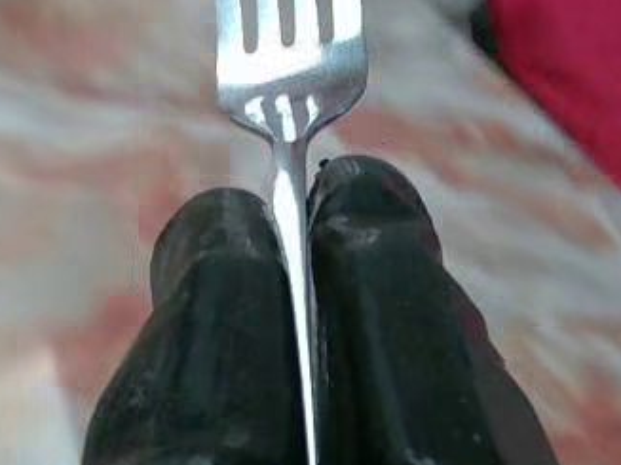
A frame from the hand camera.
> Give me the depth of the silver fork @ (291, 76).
The camera is 11.5 cm from the silver fork @ (291, 76).
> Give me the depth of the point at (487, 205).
The camera is 26.4 cm from the point at (487, 205).
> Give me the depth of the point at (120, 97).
The camera is 28.8 cm from the point at (120, 97).
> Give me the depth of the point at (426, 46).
The camera is 34.3 cm from the point at (426, 46).
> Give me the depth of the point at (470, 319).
The camera is 7.2 cm from the point at (470, 319).
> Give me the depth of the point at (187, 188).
The camera is 25.2 cm from the point at (187, 188).
